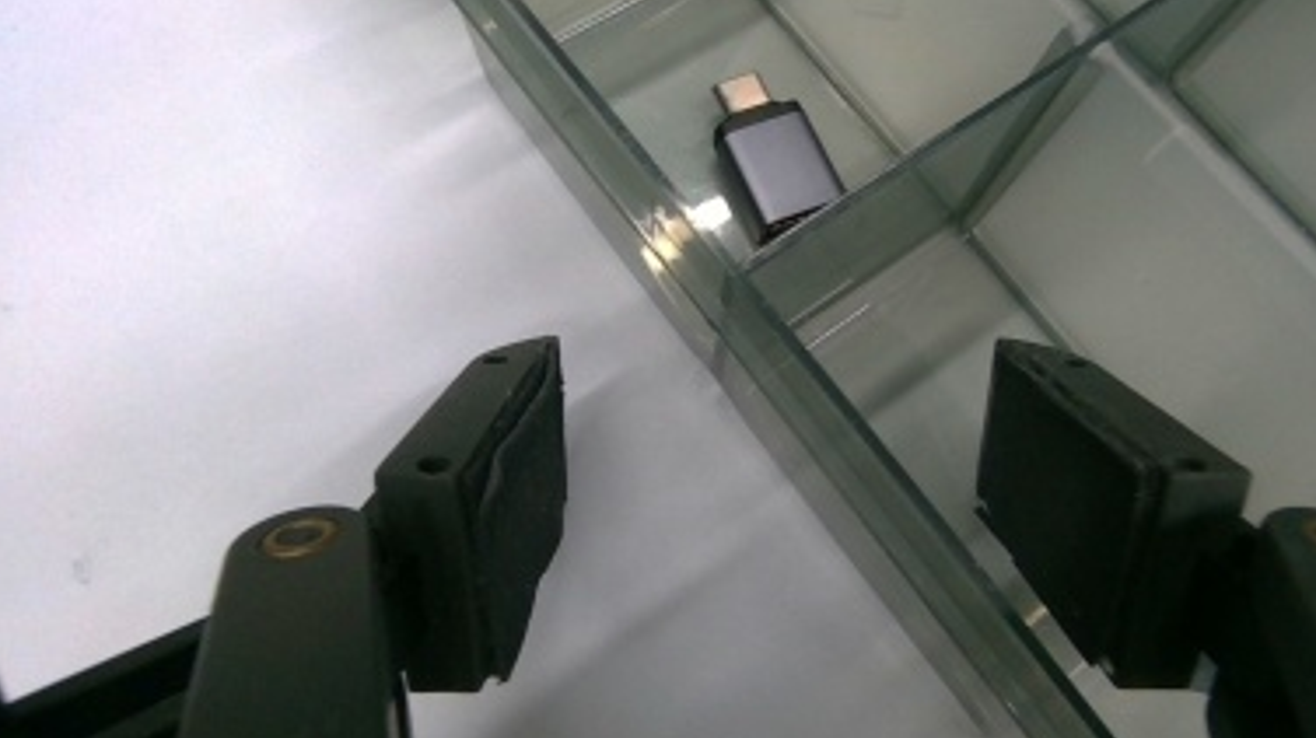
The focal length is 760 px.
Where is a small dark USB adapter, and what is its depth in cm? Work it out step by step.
Pixel: (782, 176)
Opposite edges: (729, 170), (811, 129)
Size in the image = √((811 - 729)² + (170 - 129)²) = 92 px
Actual size ≈ 1.4 cm
Depth = focal length · actual size / size in the image = 760 · 1.4 / 92 = 11.6 cm
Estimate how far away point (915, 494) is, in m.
0.06
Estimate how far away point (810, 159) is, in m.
0.11
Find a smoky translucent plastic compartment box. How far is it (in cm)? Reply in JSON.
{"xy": [1153, 159], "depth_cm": 8.2}
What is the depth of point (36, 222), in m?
0.11
